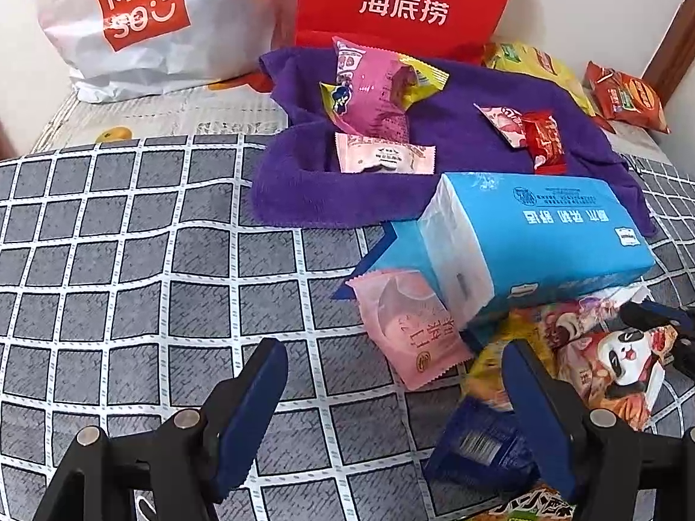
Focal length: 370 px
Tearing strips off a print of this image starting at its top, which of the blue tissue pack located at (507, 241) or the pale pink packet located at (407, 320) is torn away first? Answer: the blue tissue pack
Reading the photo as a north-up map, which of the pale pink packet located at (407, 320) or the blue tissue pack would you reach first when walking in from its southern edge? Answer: the pale pink packet
